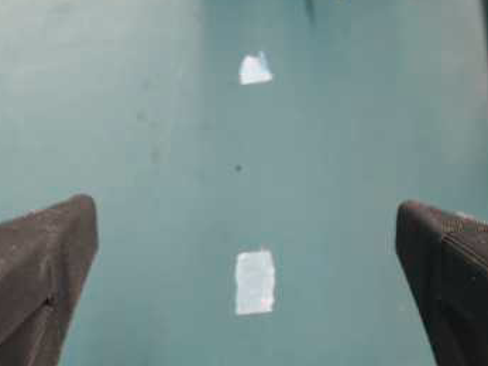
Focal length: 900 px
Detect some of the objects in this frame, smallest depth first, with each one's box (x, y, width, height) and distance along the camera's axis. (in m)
white tape piece: [236, 249, 39, 66]; 0.242 m
white tape piece: [240, 51, 34, 34]; 0.279 m

